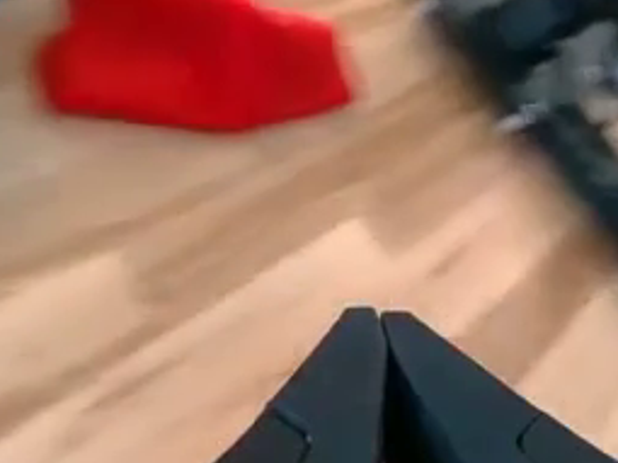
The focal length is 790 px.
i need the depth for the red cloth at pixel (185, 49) 0.398 m
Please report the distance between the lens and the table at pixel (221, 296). 0.366 m
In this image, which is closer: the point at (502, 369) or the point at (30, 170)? The point at (30, 170)
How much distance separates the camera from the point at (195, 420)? 0.330 m
